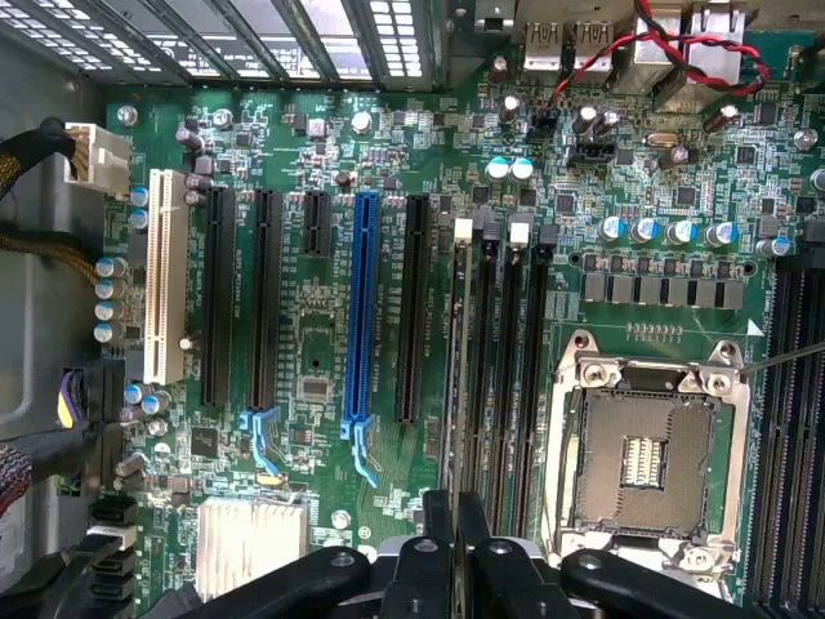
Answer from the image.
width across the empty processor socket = 0.050 m.
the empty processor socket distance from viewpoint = 0.203 m.
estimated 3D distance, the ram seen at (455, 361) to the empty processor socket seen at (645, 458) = 0.085 m.
